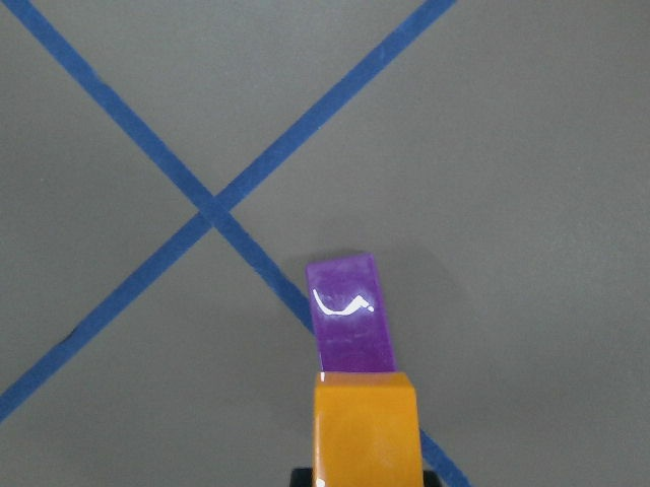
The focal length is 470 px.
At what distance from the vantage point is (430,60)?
8.68 inches

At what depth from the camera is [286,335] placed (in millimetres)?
226

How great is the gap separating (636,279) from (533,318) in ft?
0.17

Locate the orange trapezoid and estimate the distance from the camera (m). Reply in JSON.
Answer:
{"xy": [368, 427], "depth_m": 0.139}

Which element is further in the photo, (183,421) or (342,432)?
(183,421)

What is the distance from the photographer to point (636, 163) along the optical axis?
21.9 cm

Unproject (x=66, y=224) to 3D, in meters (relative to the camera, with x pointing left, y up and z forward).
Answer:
(0.126, 0.008, 0.227)

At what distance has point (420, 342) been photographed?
0.737ft

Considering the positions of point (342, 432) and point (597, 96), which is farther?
point (597, 96)

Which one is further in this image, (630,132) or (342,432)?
(630,132)

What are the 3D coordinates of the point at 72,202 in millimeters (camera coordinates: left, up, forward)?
(123, 19, 227)

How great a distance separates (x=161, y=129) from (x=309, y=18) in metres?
0.09

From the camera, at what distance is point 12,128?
0.23 m

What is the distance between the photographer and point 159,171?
22.5 cm

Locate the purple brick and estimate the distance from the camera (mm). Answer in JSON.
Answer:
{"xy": [352, 316], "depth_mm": 203}

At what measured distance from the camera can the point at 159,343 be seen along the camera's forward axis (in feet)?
0.75

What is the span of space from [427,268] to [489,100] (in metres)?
0.08

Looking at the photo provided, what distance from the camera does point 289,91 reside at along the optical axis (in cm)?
22.2

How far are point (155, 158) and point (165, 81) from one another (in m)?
0.04
